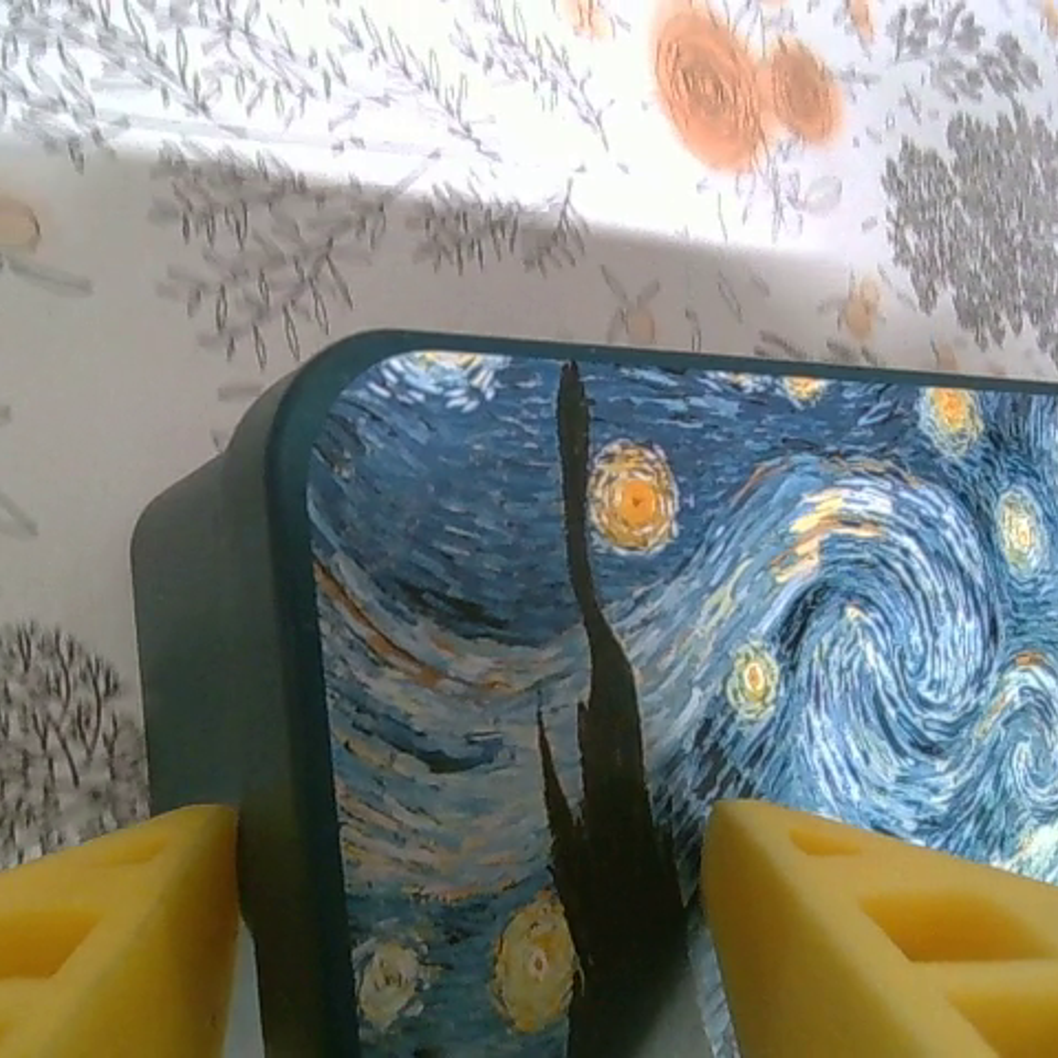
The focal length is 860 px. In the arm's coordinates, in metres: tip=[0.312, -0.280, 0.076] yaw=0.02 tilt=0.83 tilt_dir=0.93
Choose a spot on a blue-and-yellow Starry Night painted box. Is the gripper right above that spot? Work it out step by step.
Blue-and-yellow Starry Night painted box: at (490, 607)
Where the gripper would land: (478, 844)
Gap right in the picture ≈ -0.008 m
Gap up in the picture ≈ 0.024 m
Picture right, in the arm's axes = (cos(yaw), sin(yaw)) = (cos(0.02), sin(0.02)) = (1.000, 0.020)
Picture up, in the arm's axes = (-sin(yaw), cos(yaw)) = (-0.020, 1.000)
Move = gap right × picture right + gap up × picture up = -0.008 × (1.000, 0.020) + 0.024 × (-0.020, 1.000) = (-0.008, 0.024) m
Target = tip + move = (0.312, -0.280) + (-0.008, 0.024) = (0.304, -0.256) m
Distance to move = √((-0.008)² + 0.024²) = 0.025 m
Lined up (within 0.02 m)? 0.025 ≥ 0.02, so no
